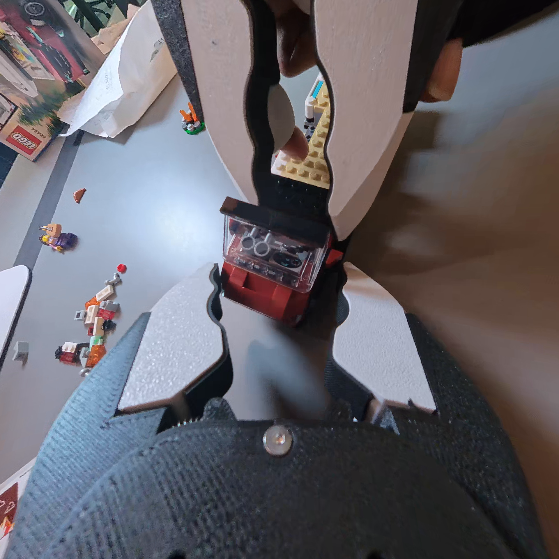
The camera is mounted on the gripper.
Operator: Compute the norm of the vector from the red hood located at (266,290) to the surface at (150,260). Use a full sentence.
Robot: As the crow flies, the red hood located at (266,290) to the surface at (150,260) is 151 millimeters.
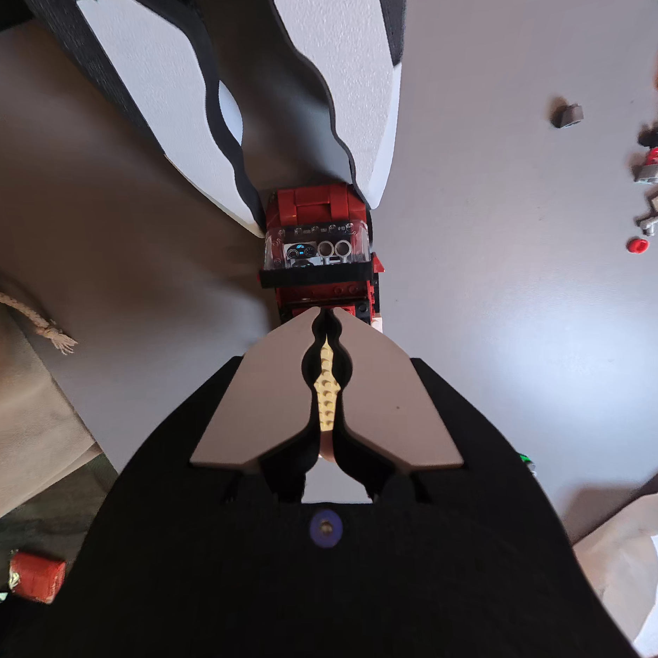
Operator: Compute the norm of the vector from the surface at (8,400) to the tan studded bed located at (326,390). Use a full sentence.
Robot: As the crow flies, the surface at (8,400) to the tan studded bed located at (326,390) is 220 millimeters.
